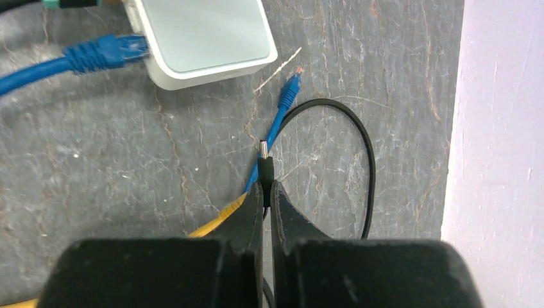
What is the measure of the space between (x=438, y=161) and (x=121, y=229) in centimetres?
45.5

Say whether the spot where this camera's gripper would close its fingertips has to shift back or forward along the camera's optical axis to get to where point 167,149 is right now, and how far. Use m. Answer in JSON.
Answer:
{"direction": "forward", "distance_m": 0.031}

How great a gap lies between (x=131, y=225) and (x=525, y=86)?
555mm

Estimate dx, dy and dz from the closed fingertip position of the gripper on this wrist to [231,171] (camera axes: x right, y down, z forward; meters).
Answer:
(-0.028, -0.005, 0.061)

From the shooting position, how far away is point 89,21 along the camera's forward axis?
0.497 ft

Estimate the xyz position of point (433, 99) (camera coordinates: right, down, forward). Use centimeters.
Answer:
(25.0, -8.6, 42.3)

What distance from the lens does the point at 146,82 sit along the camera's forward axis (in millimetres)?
171

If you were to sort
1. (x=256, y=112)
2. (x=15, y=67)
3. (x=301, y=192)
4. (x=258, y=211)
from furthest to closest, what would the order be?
1. (x=301, y=192)
2. (x=256, y=112)
3. (x=15, y=67)
4. (x=258, y=211)

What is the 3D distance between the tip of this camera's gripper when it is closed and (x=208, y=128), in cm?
7.4

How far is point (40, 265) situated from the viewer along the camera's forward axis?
143 mm

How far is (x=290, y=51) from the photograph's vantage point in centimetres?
24.2

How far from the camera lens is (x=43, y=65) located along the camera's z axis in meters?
0.116

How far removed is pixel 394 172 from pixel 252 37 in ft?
0.929

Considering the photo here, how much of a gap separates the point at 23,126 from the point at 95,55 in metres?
0.057

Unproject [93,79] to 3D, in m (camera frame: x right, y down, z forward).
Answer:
(-0.099, -0.043, 0.154)

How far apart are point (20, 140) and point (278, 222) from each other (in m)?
0.138

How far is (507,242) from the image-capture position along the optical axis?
0.412m

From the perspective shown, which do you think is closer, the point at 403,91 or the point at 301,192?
the point at 301,192

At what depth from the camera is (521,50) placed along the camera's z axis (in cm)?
42.8

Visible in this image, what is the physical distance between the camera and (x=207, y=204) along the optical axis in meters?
0.199

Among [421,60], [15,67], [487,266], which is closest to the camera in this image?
[15,67]

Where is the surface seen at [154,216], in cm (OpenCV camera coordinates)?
(-7.5, 3.9, 17.7)

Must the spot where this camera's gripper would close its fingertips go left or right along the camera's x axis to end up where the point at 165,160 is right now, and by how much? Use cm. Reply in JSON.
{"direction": "left", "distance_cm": 6.7}

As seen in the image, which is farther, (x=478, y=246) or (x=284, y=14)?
(x=478, y=246)

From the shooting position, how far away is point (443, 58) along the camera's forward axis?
44.1 cm

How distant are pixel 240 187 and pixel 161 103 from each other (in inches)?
3.31

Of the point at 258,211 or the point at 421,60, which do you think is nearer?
the point at 258,211
